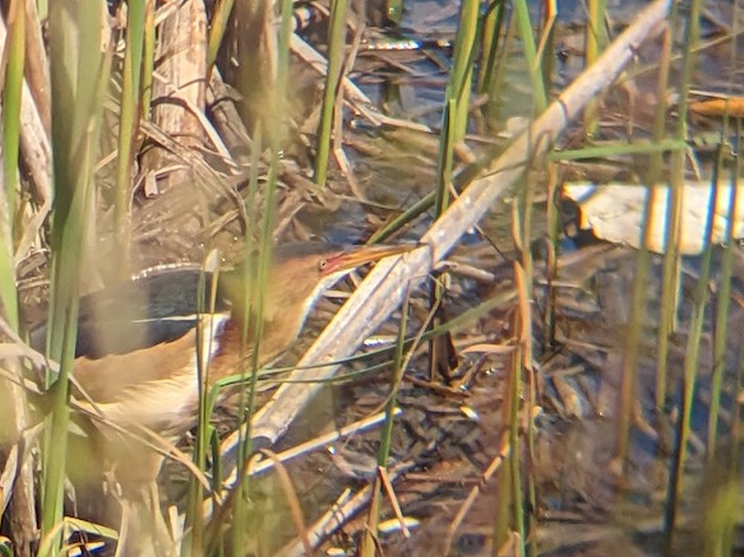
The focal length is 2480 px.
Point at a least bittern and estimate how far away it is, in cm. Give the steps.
Position in the image: (194, 329)
Endpoints: (78, 384), (393, 246)
Size in the image = sqrt((393 - 78)**2 + (384 - 246)**2) = 344 px
True size ~ 19.9 cm
Distance = focal length * true size / size in the image = 2480 * 19.9 / 344 = 143.5 cm
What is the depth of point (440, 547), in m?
1.39
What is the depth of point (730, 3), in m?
1.83
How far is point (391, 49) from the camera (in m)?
1.77
